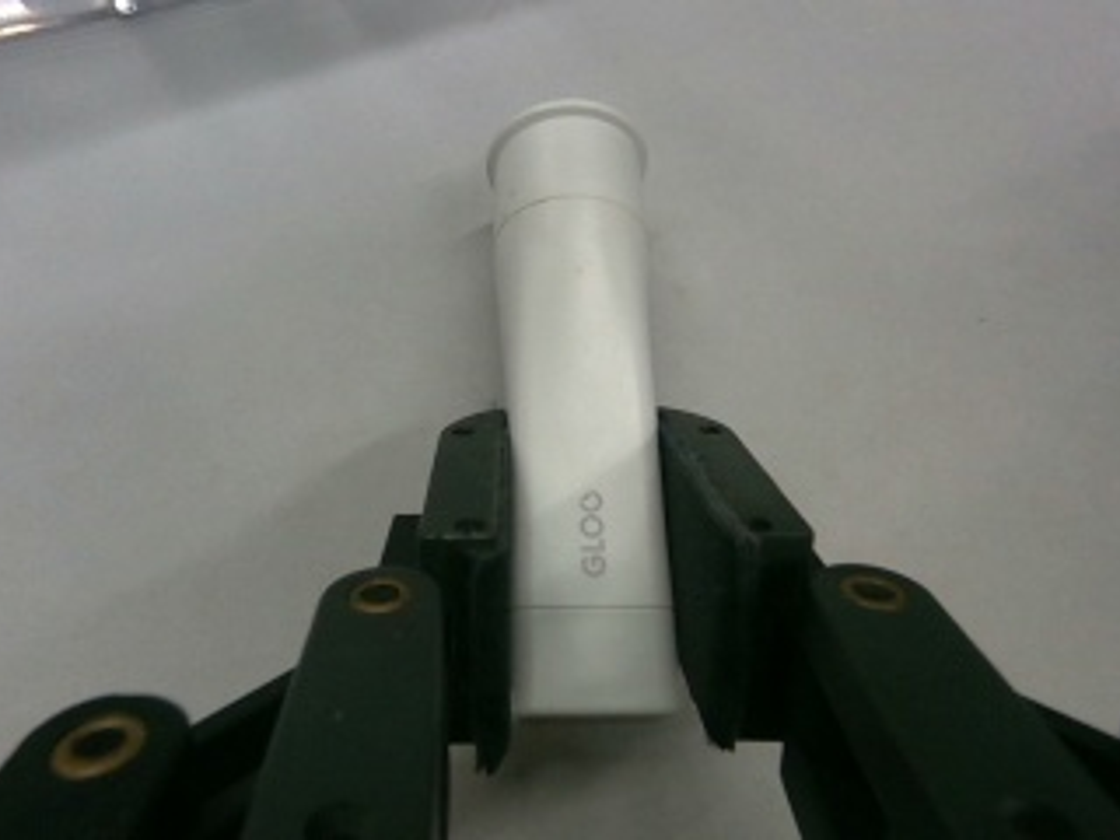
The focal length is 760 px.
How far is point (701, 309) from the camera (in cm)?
13.5
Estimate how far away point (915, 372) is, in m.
0.14
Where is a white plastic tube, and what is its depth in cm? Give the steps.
Pixel: (565, 162)
Edges: (565, 102), (597, 714)
Size in pixels = √((597 - 565)² + (714 - 102)²) = 613 px
Real size ≈ 7.5 cm
Distance = focal length × real size / size in pixels = 760 × 7.5 / 613 = 9.3 cm
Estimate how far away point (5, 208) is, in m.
0.13
